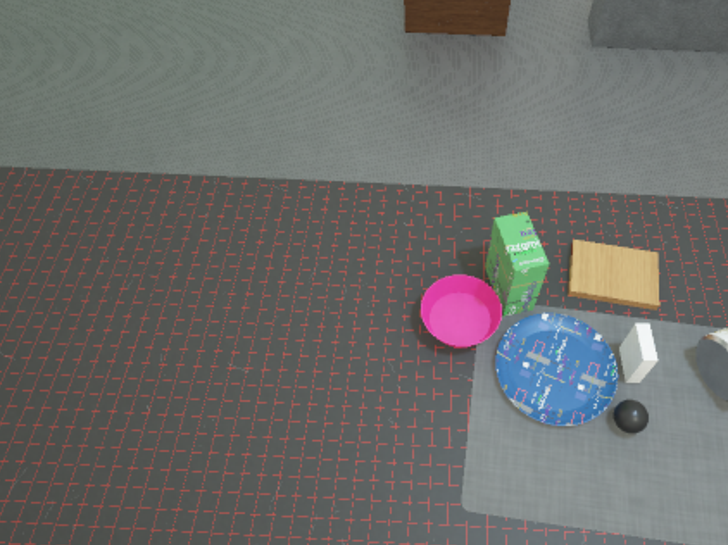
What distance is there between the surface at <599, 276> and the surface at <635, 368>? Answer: 150 millimeters.
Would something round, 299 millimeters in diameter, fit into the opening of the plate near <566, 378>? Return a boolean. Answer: False
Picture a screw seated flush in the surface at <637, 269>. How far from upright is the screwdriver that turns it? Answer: 0 deg.
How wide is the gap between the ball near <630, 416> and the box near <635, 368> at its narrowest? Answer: 31 millimeters.
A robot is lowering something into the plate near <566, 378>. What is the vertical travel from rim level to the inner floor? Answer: 9 millimeters.
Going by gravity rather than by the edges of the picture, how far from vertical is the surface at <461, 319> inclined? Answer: 90 deg.
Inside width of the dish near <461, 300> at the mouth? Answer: 102 millimeters.
